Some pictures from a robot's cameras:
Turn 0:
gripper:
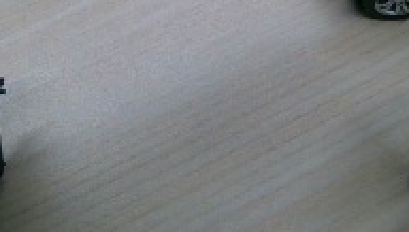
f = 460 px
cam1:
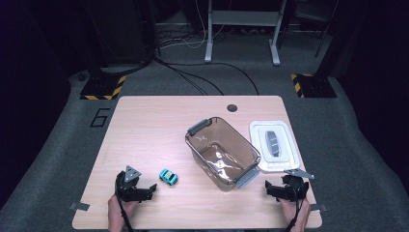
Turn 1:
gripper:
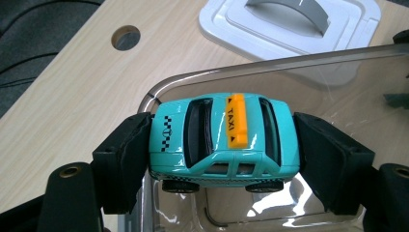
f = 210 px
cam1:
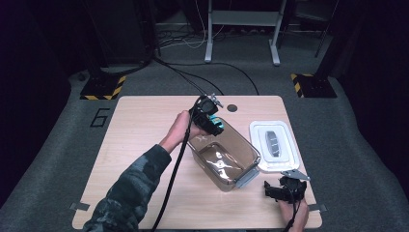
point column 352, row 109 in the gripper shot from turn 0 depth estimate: 0.109 m
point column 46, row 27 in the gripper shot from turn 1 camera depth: 1.198 m
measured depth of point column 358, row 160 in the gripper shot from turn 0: 0.105 m
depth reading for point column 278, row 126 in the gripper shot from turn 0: 0.107 m
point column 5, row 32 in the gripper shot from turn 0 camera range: 0.110 m
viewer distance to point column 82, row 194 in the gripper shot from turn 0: 0.098 m
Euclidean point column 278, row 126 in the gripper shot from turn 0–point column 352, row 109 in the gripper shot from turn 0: 0.018 m
